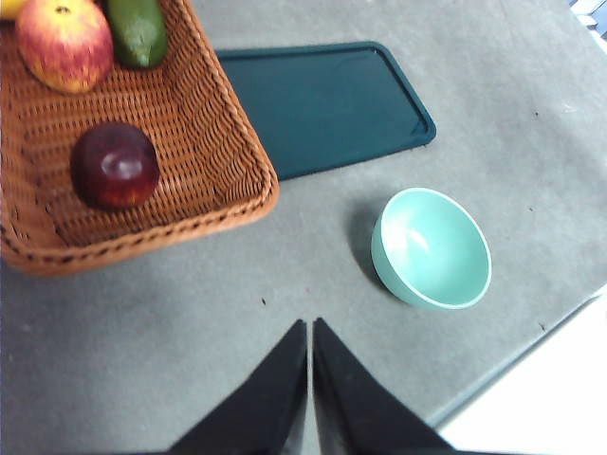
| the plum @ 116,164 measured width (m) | 0.061 |
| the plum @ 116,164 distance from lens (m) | 0.304 |
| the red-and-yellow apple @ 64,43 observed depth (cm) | 32.6 |
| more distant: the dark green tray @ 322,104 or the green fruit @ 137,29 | dark green tray |
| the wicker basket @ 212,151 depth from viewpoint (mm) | 387 |
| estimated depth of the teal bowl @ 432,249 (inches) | 18.1 |
